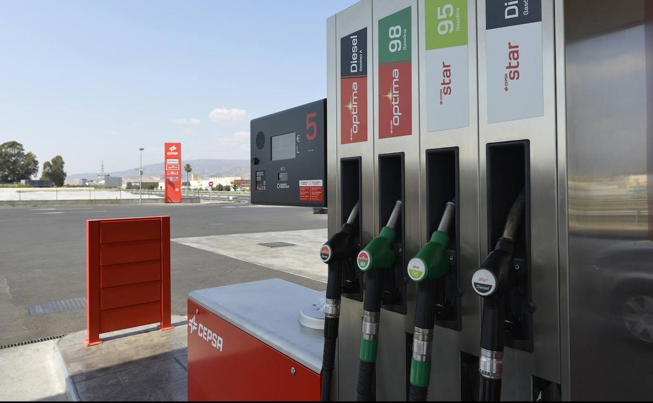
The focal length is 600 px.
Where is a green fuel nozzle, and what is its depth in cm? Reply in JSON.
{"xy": [434, 250], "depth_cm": 125.5}
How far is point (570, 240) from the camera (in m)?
1.15
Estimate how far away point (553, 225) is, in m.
1.16
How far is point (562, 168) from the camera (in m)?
1.15
